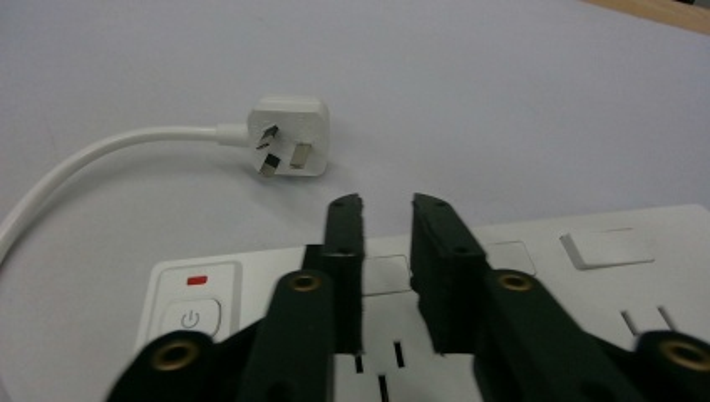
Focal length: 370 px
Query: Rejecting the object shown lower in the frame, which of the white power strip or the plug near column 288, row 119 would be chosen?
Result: the plug
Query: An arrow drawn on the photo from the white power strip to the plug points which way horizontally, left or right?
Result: left
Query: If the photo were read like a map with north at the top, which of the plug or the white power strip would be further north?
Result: the plug
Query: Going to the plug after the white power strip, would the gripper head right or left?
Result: left
